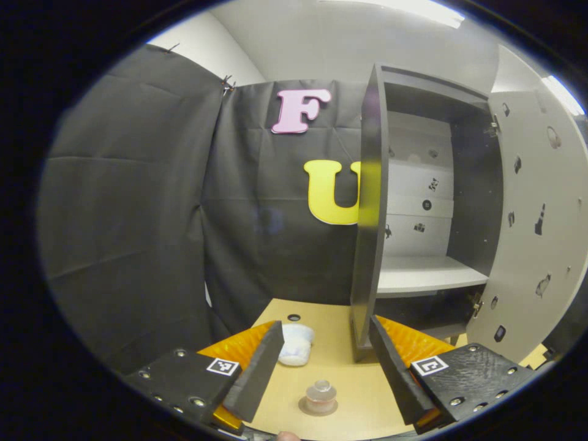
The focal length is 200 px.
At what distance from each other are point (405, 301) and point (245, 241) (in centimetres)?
78.2

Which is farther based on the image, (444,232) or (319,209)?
(319,209)

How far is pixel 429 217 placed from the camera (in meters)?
0.61

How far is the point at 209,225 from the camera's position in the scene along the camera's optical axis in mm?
938

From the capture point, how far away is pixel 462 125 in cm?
43.6

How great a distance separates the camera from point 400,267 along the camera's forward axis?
1.717 feet

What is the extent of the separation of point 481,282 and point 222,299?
1.18m

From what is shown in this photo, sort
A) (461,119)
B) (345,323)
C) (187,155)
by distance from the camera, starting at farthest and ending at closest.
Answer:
(187,155) > (345,323) > (461,119)

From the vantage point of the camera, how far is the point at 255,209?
0.92m

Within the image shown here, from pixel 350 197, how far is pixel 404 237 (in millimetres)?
315

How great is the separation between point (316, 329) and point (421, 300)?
452 mm

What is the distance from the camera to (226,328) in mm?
1001

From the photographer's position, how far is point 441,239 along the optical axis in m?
0.61

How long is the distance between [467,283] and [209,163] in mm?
1206

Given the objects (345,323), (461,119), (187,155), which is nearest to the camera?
(461,119)

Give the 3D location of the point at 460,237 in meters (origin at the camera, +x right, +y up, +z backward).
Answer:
(0.596, -0.072, -0.517)

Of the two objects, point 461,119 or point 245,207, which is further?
point 245,207

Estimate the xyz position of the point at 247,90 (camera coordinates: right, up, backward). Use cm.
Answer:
(-32.2, 88.5, -91.5)

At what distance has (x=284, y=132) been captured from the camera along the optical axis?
88.4cm

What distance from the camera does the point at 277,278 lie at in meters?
0.94

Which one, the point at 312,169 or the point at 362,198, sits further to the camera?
the point at 312,169

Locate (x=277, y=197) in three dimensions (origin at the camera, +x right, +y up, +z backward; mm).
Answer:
(-77, 120, -895)

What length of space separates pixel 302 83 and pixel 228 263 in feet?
3.91
